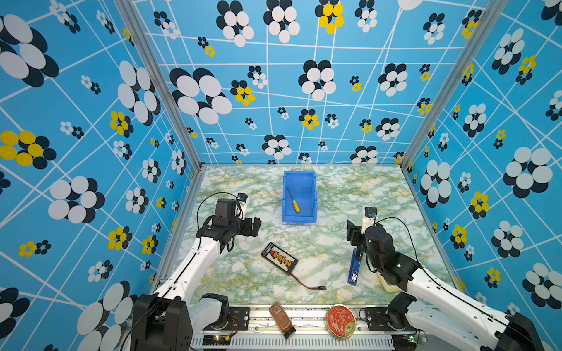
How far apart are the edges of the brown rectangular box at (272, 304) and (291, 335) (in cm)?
10.9
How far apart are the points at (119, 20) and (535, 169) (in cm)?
133.7
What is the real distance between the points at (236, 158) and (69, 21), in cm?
79.4
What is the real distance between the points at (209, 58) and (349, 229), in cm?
83.2
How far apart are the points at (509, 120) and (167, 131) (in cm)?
128.3
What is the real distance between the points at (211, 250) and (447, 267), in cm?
95.5
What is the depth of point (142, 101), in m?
0.809
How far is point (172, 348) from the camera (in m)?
0.396
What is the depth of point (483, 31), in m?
0.733
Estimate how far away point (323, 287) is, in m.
0.819
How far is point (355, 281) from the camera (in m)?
0.819
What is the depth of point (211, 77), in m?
0.892
